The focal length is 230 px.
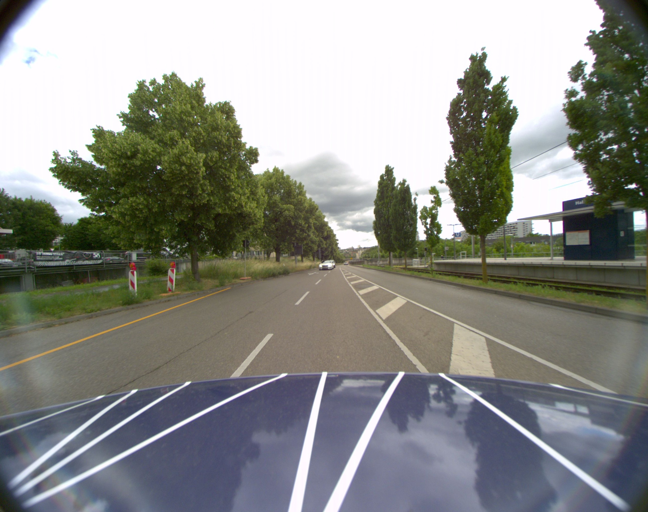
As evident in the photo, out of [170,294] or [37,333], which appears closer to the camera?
[37,333]

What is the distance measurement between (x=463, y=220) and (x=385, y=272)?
1236 centimetres

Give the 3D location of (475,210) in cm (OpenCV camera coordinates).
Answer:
(709, -228, 1072)

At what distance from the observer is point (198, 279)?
13156 mm

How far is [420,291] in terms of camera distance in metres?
10.6

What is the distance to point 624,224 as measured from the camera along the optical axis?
464 inches

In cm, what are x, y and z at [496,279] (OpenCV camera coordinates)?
(1216, 148, 1617)

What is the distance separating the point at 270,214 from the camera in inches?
1044

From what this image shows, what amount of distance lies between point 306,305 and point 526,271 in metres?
16.1

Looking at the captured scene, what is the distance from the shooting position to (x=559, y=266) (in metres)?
12.6

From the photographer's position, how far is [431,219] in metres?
16.1

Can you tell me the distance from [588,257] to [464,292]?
9.67m

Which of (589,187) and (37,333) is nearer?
(37,333)

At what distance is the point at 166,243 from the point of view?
1232cm

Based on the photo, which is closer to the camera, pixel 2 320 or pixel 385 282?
pixel 2 320

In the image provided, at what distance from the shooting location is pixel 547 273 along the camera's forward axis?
14.0 meters

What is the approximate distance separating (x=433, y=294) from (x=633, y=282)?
9.20 meters

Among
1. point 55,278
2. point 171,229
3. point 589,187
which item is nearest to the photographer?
point 589,187

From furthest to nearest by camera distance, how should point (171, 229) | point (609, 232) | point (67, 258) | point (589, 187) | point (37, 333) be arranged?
point (67, 258) → point (609, 232) → point (171, 229) → point (589, 187) → point (37, 333)

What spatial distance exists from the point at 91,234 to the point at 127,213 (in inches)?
2370

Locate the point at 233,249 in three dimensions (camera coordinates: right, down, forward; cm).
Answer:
(-590, -60, 1463)

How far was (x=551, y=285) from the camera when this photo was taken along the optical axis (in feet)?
40.7

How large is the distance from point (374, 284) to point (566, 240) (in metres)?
12.3
